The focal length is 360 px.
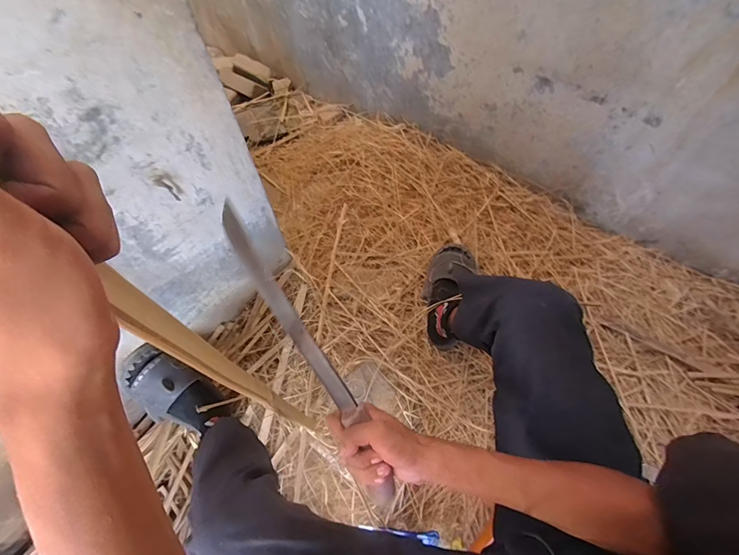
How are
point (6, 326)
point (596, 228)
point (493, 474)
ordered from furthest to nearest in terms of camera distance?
point (596, 228) → point (493, 474) → point (6, 326)

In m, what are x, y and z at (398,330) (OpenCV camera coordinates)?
(0.077, 0.142, 0.946)

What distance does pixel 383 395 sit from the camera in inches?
34.59

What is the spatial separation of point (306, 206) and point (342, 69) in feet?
1.776

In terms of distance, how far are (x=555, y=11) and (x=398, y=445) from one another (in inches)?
38.17

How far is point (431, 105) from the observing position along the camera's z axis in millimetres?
1202

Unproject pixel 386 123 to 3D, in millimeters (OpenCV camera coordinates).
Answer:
(62, -580, 1350)

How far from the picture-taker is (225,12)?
1467mm

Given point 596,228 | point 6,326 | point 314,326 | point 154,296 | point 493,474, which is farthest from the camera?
point 596,228

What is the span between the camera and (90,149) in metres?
0.505

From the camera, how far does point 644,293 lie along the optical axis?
1038 mm

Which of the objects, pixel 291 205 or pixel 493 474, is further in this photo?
pixel 291 205

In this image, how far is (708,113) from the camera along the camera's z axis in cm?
78.8

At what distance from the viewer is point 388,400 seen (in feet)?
2.868

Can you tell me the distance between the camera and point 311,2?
3.918ft

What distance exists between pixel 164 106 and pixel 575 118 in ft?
3.188

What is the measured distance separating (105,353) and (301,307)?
0.873 meters

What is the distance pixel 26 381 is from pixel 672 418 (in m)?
1.156

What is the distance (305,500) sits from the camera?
2.724 ft

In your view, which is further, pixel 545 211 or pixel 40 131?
pixel 545 211

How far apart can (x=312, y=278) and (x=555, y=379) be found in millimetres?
731

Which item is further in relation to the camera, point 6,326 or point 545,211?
point 545,211

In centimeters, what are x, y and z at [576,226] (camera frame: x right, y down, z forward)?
(65.6, -16.1, 113.1)
